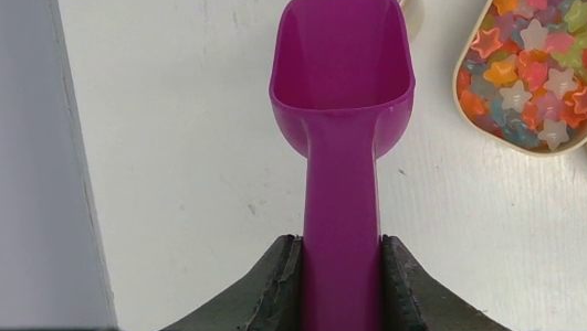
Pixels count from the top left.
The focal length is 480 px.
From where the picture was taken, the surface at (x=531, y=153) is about 31cm away.
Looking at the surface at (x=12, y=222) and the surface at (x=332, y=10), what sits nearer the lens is the surface at (x=332, y=10).
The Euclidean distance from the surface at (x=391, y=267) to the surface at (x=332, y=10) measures 16cm.
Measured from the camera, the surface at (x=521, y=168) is 35cm away.
